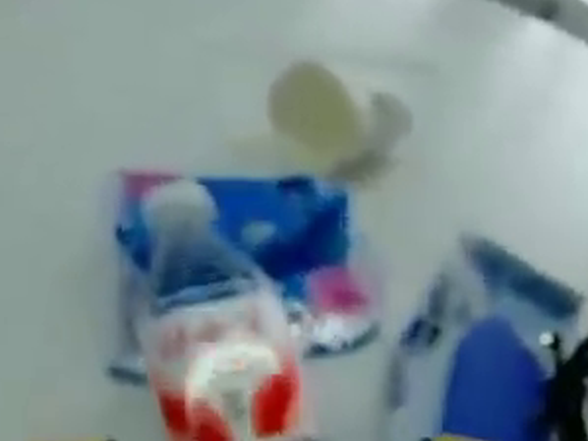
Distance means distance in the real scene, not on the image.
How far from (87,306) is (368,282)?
5.71 inches

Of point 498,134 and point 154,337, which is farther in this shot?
point 498,134

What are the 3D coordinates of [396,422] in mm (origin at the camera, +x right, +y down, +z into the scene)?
(48, 89, 168)

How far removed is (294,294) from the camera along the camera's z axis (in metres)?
0.198

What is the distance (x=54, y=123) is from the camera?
25.3 cm

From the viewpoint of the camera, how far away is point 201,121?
11.30 inches

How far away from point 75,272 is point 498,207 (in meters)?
0.309

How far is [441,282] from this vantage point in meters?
0.231

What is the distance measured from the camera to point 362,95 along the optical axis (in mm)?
243

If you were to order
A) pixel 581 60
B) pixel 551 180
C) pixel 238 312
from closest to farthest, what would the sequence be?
pixel 238 312 < pixel 551 180 < pixel 581 60

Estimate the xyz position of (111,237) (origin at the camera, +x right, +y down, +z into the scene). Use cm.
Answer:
(-9.5, 0.7, 20.4)

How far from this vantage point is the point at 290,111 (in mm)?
257

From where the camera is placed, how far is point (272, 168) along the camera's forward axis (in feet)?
0.887

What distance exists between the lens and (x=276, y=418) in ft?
0.364

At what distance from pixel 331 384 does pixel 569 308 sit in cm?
18.0

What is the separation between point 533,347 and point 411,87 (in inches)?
11.65

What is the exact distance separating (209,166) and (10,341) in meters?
0.156

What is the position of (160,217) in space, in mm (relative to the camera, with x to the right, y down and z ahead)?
(-54, -2, 164)

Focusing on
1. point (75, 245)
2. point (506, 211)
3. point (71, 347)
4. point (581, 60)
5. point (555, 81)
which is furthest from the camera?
point (581, 60)

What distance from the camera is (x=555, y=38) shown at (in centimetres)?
115.1

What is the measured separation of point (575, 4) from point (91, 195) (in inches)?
110.99

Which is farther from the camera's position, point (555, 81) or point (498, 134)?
point (555, 81)
